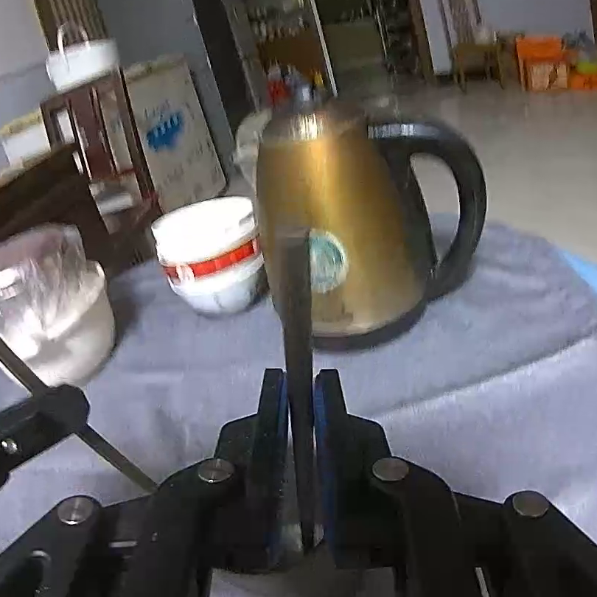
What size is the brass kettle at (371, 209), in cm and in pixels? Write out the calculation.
True size ≈ 19.7 cm
Edges: (371, 118), (371, 344)
Size in the image = 344 − 118 = 226 px
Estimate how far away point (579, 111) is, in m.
2.66
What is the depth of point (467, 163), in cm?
34.6
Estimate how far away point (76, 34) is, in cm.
165.9
